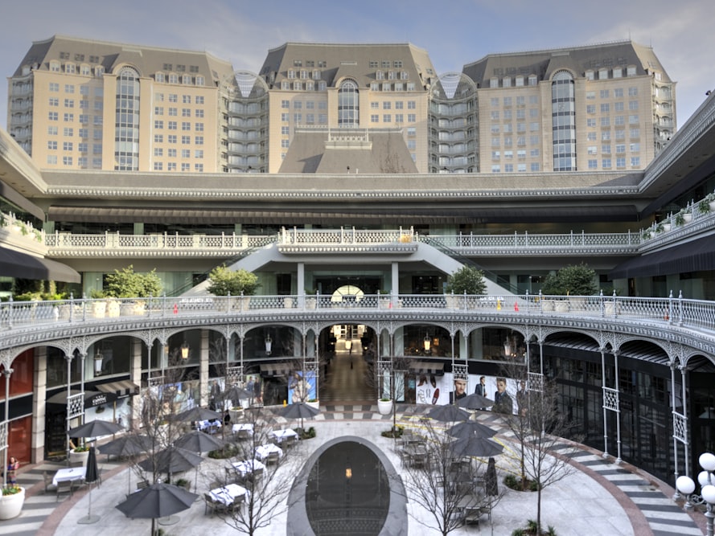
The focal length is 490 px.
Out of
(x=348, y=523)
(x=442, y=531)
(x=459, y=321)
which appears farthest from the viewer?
(x=459, y=321)

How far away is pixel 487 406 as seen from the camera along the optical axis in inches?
864

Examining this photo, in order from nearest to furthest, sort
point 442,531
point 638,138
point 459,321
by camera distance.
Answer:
point 442,531
point 459,321
point 638,138

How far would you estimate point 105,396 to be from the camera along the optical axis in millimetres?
23295

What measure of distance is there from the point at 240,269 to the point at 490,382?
16.6 meters

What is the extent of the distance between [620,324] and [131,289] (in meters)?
23.9

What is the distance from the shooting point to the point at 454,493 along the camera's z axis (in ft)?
43.1

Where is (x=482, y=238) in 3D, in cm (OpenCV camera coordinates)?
(922, -219, 3582)

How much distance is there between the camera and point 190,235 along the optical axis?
3543 cm

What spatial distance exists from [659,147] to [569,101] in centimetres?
1664

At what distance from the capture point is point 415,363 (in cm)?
2970

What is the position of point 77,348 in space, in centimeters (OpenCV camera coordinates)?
(-1285, 370, 2276)

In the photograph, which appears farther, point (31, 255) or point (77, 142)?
point (77, 142)

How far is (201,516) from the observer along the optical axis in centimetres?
1607

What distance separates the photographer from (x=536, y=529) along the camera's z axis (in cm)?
1440

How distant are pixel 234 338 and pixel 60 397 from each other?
9.80 metres

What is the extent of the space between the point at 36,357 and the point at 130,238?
1379cm

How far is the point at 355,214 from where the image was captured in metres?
36.4

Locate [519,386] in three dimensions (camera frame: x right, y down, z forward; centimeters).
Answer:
(783, 572, 2342)

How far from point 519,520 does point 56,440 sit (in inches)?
778

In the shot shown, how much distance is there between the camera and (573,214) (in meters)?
35.7

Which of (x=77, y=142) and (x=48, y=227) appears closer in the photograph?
(x=48, y=227)

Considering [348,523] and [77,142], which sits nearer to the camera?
[348,523]
